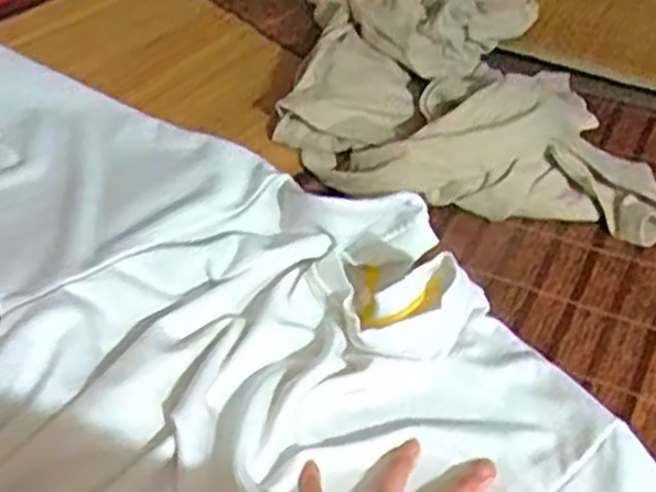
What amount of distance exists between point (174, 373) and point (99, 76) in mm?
354

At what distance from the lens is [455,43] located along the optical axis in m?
0.744

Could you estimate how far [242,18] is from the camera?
0.770m

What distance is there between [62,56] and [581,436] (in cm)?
55.5

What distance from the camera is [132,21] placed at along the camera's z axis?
2.543ft

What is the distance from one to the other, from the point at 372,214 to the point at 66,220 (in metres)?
0.235

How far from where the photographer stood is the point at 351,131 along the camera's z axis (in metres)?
0.662

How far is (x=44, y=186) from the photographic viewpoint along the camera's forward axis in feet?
2.146

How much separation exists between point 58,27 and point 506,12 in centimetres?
41.7

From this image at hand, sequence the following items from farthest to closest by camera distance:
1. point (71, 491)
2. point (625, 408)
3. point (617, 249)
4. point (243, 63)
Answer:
1. point (243, 63)
2. point (617, 249)
3. point (625, 408)
4. point (71, 491)

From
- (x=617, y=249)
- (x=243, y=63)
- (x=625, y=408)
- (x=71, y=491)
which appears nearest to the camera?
(x=71, y=491)

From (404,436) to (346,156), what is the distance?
0.239m

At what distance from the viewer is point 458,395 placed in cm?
56.1

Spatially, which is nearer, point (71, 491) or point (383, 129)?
point (71, 491)

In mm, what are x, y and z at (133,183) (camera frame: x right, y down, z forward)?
(-154, -50, 643)

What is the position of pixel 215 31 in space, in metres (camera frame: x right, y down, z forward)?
(-0.105, -0.201, 0.761)

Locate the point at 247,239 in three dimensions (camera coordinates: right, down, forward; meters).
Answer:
(-0.061, -0.005, 0.619)

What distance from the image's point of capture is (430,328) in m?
0.556

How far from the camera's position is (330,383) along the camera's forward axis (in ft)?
1.841

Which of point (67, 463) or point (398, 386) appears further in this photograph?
point (398, 386)

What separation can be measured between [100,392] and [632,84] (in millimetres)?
547

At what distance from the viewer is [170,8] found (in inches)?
30.45
